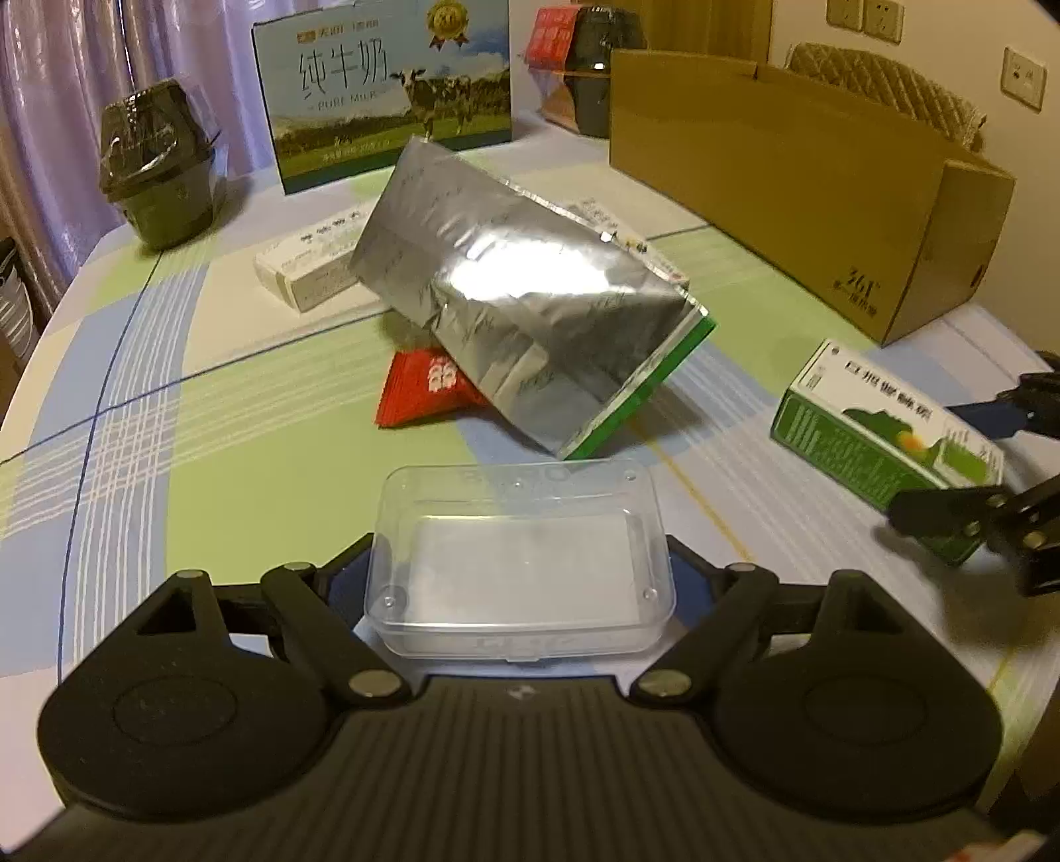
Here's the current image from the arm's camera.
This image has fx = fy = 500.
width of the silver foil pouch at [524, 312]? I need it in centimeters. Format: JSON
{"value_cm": 8.1}

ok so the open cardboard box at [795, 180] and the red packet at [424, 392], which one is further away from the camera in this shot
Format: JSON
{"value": "open cardboard box"}

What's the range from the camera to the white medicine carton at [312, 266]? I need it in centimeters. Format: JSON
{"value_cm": 29.0}

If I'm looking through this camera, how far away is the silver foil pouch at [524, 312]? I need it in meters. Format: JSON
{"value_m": 0.187}

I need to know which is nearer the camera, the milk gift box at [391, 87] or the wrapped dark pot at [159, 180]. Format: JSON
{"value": "wrapped dark pot"}

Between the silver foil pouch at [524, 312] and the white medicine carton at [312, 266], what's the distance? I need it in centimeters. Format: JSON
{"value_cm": 18.1}

